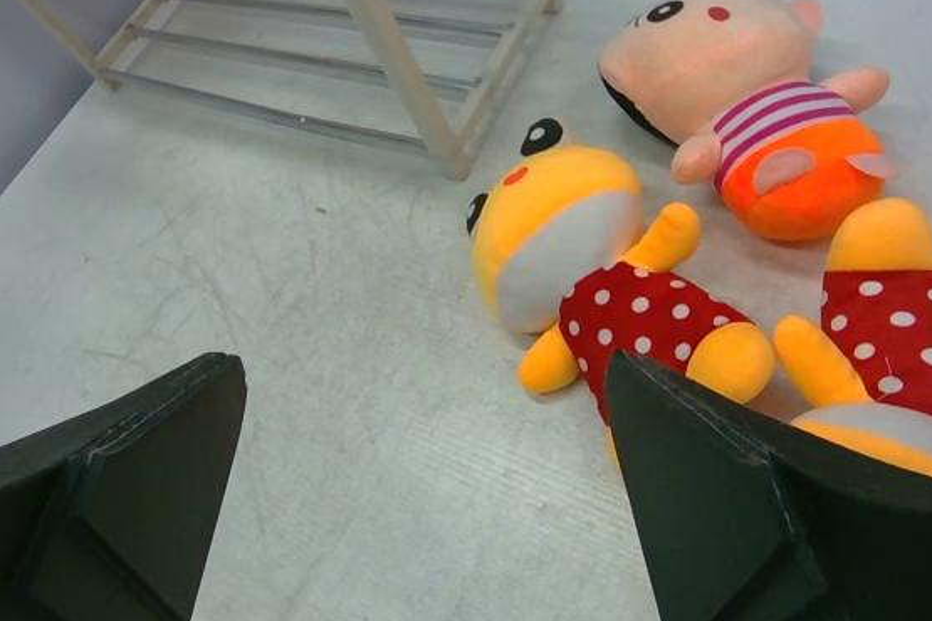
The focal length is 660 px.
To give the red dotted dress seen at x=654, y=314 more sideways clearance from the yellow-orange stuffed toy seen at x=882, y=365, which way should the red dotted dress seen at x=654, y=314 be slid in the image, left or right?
Left.
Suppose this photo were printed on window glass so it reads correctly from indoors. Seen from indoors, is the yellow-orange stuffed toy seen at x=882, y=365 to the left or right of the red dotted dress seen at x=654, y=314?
Right.
